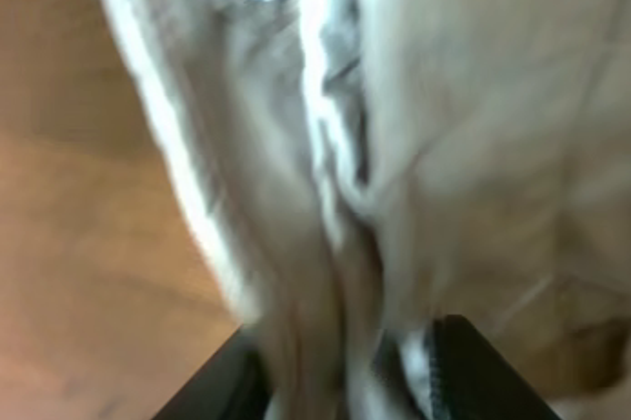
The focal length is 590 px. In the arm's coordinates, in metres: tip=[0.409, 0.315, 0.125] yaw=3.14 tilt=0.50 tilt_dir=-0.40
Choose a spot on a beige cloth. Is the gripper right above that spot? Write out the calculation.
Beige cloth: pixel (548, 113)
Going straight down, the gripper lands at: (517, 159)
Error right in the image ~ 0.008 m
Error up in the image ~ 0.016 m
Image right, in the arm's axes = (cos(yaw), sin(yaw)) = (cos(3.14), sin(3.14)) = (-1.000, 0.002)
Image up, in the arm's axes = (-sin(yaw), cos(yaw)) = (-0.002, -1.000)
Move = error right * image right + error up * image up = 0.008 * (-1.000, 0.002) + 0.016 * (-0.002, -1.000) = (-0.008, -0.016) m
Target = tip + move = (0.409, 0.315) + (-0.008, -0.016) = (0.401, 0.299) m
Distance to move = sqrt((-0.008)**2 + (-0.016)**2) = 0.018 m
Lined up (within 0.02 m)? 0.018 < 0.02, so yes
